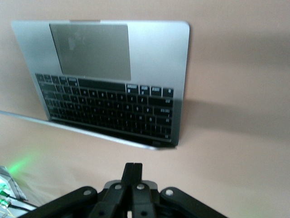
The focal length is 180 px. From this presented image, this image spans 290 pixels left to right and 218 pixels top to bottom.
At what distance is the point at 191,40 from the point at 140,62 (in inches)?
3.09

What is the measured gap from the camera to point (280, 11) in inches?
7.49

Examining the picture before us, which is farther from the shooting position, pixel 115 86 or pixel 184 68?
pixel 115 86

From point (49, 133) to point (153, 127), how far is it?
28.6 cm

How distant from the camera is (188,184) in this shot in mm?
376

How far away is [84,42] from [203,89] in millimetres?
196

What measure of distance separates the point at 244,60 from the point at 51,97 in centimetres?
35.2

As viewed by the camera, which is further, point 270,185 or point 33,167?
point 33,167

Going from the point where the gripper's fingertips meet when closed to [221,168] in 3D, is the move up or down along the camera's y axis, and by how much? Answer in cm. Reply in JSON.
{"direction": "down", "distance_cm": 5.0}

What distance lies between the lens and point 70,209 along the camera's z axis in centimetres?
9.5

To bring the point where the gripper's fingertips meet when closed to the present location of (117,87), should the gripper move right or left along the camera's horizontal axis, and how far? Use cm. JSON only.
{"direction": "left", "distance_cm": 3.7}

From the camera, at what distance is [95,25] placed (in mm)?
252

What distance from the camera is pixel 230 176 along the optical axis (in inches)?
12.96

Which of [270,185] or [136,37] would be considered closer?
[136,37]

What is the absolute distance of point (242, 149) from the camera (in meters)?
0.292

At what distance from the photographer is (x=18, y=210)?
2.290 feet

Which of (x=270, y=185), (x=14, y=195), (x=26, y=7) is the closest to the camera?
(x=26, y=7)

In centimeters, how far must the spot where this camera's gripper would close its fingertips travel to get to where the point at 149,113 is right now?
14.9

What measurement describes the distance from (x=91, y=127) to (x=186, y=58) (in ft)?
0.781

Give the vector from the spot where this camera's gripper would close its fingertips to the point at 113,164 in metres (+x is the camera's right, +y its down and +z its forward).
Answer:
(-0.067, 0.074, 0.259)

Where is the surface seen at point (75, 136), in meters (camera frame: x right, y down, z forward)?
(-0.168, 0.062, 0.412)

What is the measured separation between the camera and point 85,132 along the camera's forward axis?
0.383 meters

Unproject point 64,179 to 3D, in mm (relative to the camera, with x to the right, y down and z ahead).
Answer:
(-255, 217, 540)

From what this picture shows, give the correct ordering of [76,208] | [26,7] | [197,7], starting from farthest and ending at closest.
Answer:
[26,7], [197,7], [76,208]

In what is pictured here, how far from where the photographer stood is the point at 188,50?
0.783 ft

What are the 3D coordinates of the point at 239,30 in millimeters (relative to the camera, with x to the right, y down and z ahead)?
(113, -96, 210)

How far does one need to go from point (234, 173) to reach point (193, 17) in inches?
10.90
